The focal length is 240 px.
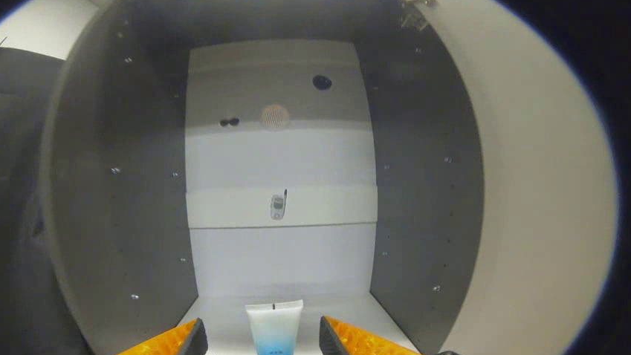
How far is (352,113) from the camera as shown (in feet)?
1.45

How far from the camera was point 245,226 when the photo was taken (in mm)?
386

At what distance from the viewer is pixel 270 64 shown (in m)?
0.43

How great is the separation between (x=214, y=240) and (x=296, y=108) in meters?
0.31

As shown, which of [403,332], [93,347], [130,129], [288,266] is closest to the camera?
[93,347]

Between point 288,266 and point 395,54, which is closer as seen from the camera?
point 395,54

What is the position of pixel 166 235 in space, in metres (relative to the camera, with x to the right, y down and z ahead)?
(-0.207, 0.088, 0.286)

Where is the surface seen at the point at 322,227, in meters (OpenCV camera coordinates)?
(0.014, 0.096, 0.405)

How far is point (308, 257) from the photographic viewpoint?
39.8 cm

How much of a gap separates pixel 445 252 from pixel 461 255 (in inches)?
1.11

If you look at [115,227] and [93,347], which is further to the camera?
[115,227]

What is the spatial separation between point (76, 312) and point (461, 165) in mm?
364

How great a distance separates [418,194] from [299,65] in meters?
0.35

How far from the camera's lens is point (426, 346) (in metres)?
0.20

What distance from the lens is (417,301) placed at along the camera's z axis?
25.3 centimetres

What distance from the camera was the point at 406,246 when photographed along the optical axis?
0.31 m

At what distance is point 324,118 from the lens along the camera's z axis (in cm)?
43.3
